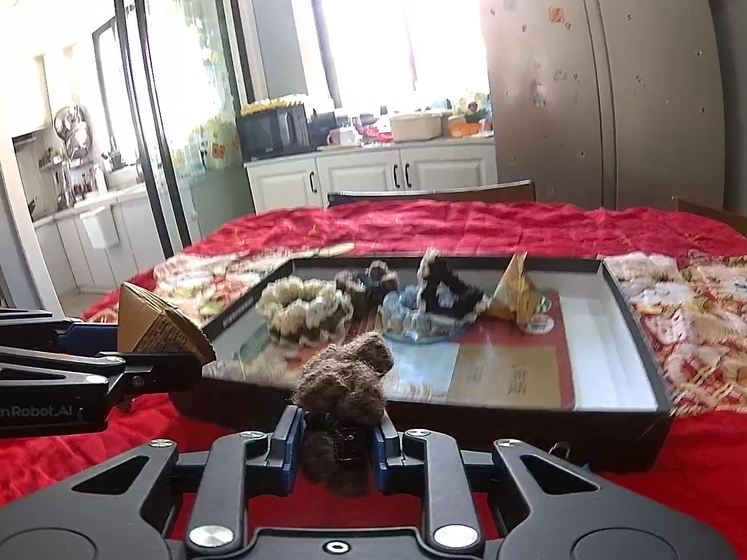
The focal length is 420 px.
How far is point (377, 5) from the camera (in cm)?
192.0
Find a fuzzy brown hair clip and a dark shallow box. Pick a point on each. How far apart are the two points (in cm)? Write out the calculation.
Fuzzy brown hair clip: pixel (339, 395), depth ≈ 12.3 cm
Dark shallow box: pixel (615, 425), depth ≈ 16.2 cm
Gap across the image ≈ 13.7 cm
Depth gap = 16.2 - 12.3 = 3.9 cm
Straight-line distance = √(gap across the image² + depth gap²) = √(13.7² + 3.9²) = 14.2 cm
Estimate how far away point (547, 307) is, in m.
0.327
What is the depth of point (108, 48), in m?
2.789
